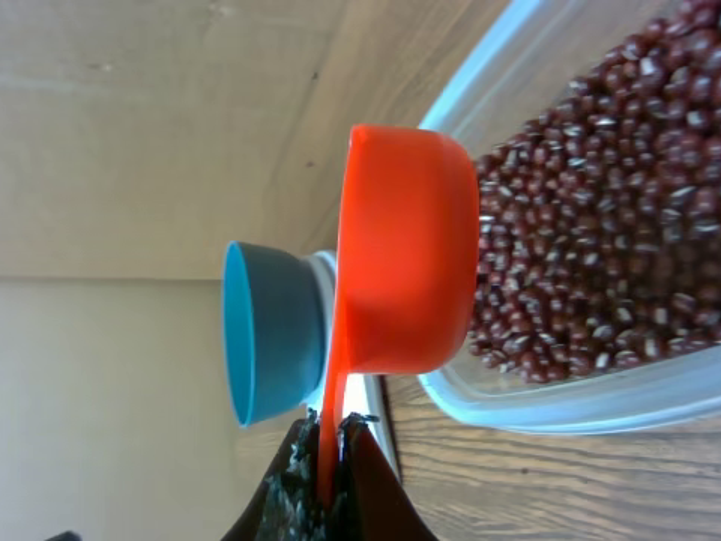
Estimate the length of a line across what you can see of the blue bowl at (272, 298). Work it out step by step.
True span ≈ 13.7 cm
Edges: (266, 248), (281, 411)
Apparent span = √((281 - 266)² + (411 - 248)²) = 164 px
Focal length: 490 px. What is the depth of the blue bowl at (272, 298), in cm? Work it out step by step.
Depth = focal length × true span / apparent span = 490 × 13.7 / 164 = 40.9 cm
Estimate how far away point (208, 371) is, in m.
1.171
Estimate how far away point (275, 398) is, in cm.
39.5
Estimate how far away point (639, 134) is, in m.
0.144
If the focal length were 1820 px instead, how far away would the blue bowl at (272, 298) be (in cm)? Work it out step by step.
Depth = focal length × true span / apparent span = 1820 × 13.7 / 164 = 152.0 cm
